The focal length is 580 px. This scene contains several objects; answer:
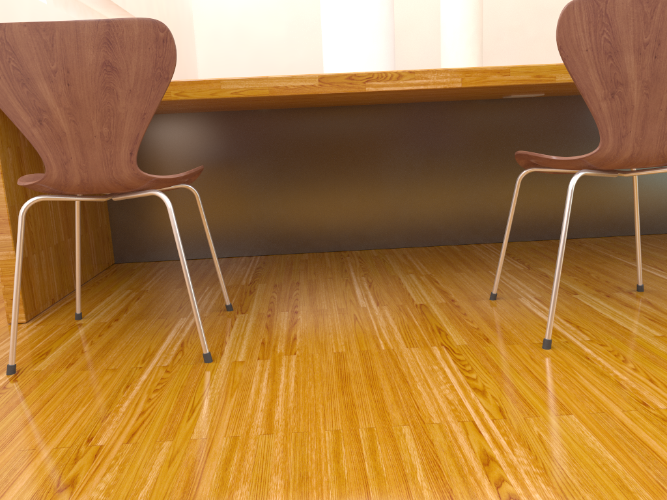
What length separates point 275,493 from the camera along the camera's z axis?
0.76m

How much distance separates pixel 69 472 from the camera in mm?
832

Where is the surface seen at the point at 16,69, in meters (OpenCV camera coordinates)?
(-0.60, -0.34, 1.09)

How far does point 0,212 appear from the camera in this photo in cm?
148

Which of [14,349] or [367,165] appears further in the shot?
[367,165]

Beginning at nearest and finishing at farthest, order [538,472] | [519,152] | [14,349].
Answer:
[538,472] < [14,349] < [519,152]

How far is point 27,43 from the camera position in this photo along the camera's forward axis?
1076 millimetres

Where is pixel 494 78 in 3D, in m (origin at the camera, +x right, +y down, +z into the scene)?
(0.41, -0.44, 1.47)

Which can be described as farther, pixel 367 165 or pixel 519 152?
pixel 367 165

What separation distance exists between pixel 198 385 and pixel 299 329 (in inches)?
13.5

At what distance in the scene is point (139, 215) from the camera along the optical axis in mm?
2218

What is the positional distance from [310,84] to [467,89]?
1.41ft

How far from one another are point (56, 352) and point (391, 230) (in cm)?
133

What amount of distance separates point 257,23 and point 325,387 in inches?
278

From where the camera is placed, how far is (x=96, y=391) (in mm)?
1099

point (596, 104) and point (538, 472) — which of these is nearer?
point (538, 472)

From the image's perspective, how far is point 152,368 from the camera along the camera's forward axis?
3.92 ft

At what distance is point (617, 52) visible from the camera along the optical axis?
1.10 m

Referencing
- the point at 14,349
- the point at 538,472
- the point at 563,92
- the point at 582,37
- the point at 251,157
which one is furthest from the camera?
the point at 251,157

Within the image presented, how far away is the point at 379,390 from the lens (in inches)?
41.1

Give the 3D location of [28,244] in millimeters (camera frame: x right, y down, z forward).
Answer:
(-832, -15, 1578)

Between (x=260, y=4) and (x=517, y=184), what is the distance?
21.9 feet

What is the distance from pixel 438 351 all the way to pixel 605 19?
719 millimetres
